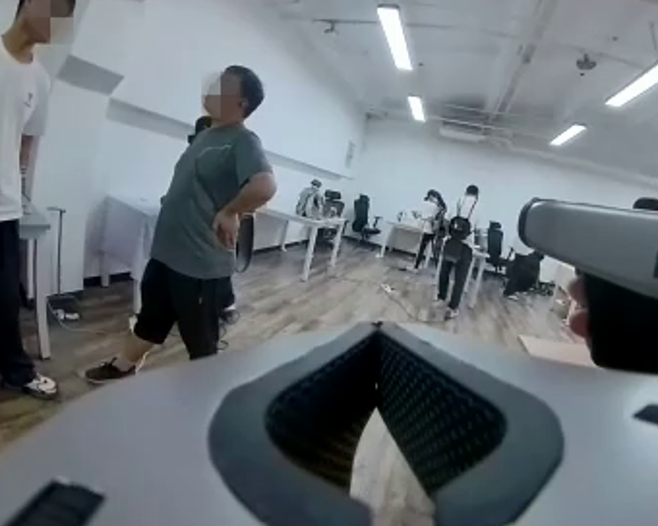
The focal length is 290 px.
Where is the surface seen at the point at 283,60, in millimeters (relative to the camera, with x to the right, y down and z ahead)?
(-668, -2507, 3123)

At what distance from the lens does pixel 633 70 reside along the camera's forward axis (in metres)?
1.919

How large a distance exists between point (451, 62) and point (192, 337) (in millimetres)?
4536

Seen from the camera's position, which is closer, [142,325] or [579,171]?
[142,325]

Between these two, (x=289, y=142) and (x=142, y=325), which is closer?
(x=142, y=325)

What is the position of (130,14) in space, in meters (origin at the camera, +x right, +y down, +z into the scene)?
(-1.479, -1.574, 1.384)

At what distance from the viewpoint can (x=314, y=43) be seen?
3.403 m

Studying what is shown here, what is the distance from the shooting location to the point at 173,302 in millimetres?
1326

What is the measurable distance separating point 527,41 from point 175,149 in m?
4.111

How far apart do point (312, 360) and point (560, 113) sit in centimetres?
634.0

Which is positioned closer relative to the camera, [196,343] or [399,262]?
[196,343]

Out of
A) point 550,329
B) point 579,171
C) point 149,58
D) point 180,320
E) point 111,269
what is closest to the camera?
point 180,320

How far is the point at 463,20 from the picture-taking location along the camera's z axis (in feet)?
7.489

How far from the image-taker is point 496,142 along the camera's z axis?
5.062 meters

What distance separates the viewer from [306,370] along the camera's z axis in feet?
0.285

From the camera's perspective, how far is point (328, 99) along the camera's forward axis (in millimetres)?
4403

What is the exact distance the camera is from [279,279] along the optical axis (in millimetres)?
3669

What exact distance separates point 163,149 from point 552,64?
15.635 ft

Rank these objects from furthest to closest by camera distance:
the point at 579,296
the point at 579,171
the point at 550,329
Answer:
the point at 579,171 → the point at 550,329 → the point at 579,296

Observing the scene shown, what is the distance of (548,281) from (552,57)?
4.034 metres

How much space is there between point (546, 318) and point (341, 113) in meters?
5.039

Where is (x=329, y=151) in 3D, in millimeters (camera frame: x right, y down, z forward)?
(-19, -2046, 5145)

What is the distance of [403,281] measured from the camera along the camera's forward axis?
4.601 m
